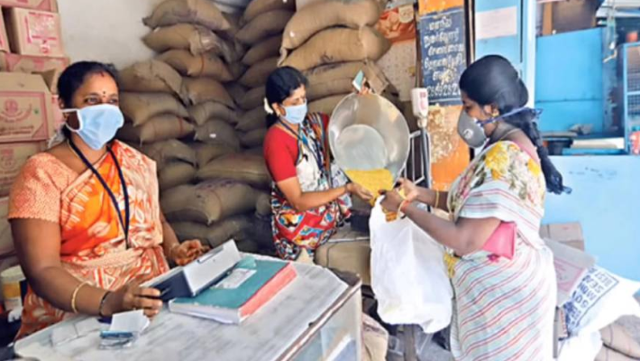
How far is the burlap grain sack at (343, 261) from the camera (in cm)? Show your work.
Endpoints: (315, 261), (369, 261)
Actual size ~ 23.5 cm
Size in the image = 369 - 315 = 54 px
Focal length ~ 430 px
Distance from the camera = focal length * actual size / size in the image = 430 * 23.5 / 54 = 187.1 cm
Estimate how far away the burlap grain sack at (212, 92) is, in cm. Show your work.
Endpoints: (182, 90), (230, 94)
Actual size ~ 30.2 cm
Size in the image = sqrt((230 - 182)**2 + (94 - 90)**2) = 48 px
Distance from the camera = focal length * actual size / size in the image = 430 * 30.2 / 48 = 270.5 cm
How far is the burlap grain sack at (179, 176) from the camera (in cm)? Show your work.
Endpoints: (158, 180), (196, 168)
Actual size ~ 23.8 cm
Size in the image = sqrt((196 - 158)**2 + (180 - 168)**2) = 40 px
Distance from the camera = focal length * actual size / size in the image = 430 * 23.8 / 40 = 255.8 cm
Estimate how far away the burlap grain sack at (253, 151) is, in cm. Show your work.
Endpoints: (244, 150), (263, 150)
Actual size ~ 12.5 cm
Size in the image = 263 - 244 = 19 px
Distance from the camera = focal length * actual size / size in the image = 430 * 12.5 / 19 = 282.9 cm
